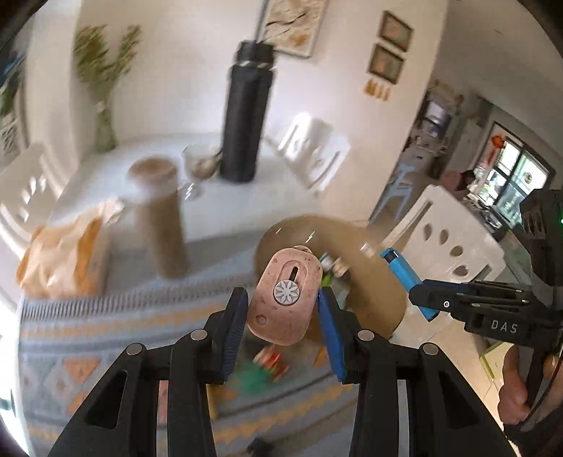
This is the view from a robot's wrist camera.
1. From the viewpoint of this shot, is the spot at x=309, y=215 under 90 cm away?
Yes
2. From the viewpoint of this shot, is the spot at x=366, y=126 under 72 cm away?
No
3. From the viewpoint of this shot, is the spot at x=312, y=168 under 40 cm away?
No
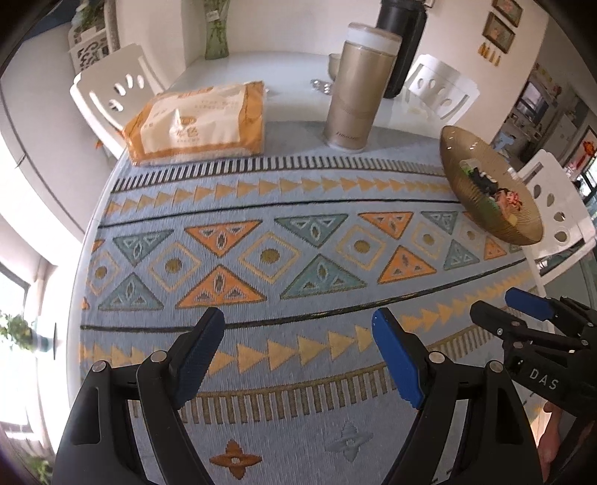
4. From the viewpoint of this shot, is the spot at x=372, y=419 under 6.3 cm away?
No
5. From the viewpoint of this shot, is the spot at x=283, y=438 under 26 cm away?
Yes
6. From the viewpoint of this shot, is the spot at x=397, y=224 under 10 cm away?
No
